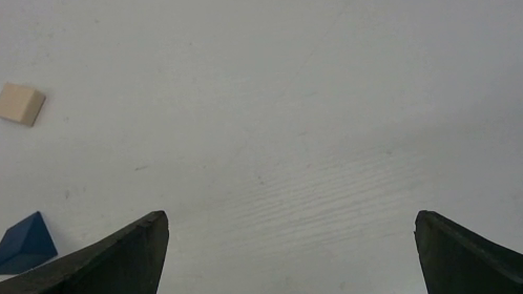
The small pale tan block near column 19, row 103 is the target; the vertical direction the dark blue block near column 26, row 246 needs to travel in the image is up.
As viewed by the camera, the gripper fingers sit, relative to the small pale tan block near column 19, row 103, on the right.
to get centred horizontally in the frame, the dark blue block near column 26, row 246 needs to go right.
